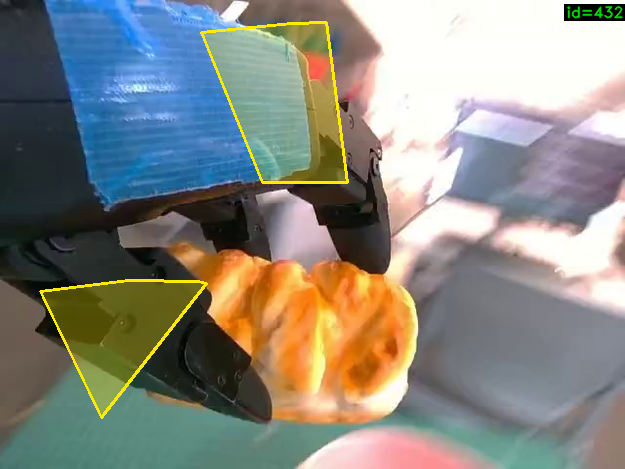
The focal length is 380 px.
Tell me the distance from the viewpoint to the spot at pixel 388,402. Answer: 10.8 cm
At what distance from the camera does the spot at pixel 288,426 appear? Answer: 38.8 cm
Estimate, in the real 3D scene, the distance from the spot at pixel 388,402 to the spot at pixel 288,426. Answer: 31.9 cm
